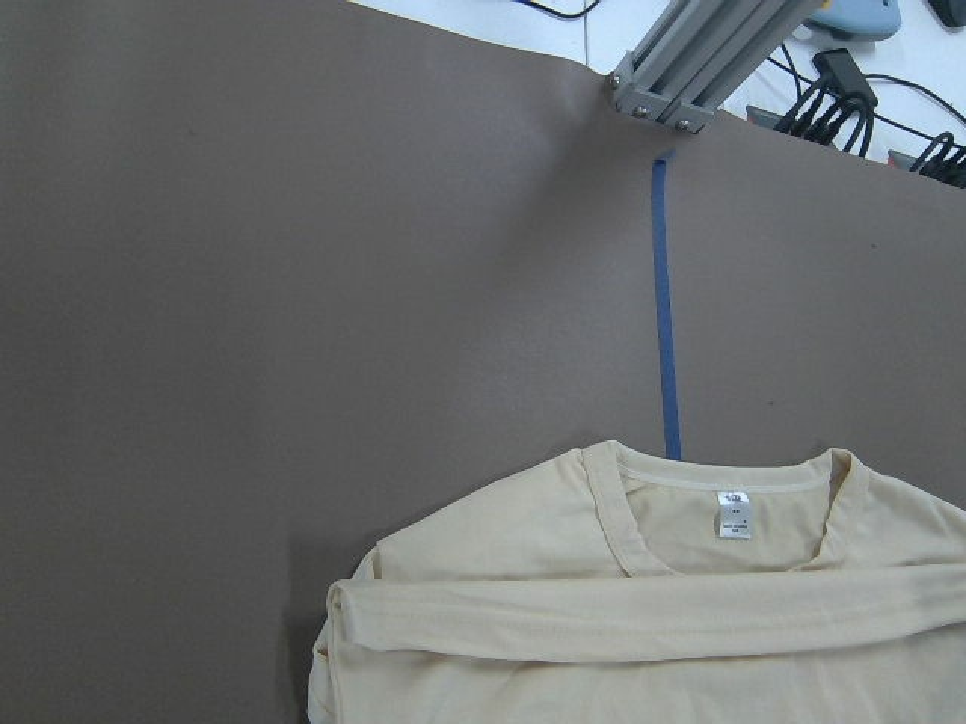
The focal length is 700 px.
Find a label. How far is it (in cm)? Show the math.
Pixel: (732, 501)
Edge pixels: (734, 490), (734, 537)
Size in pixels = 537 - 490 = 47 px
Real size: about 2.6 cm
Depth = focal length * real size / size in pixels = 700 * 2.6 / 47 = 38.7 cm
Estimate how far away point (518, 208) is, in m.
0.415
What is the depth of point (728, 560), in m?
0.385
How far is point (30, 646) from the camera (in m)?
0.268
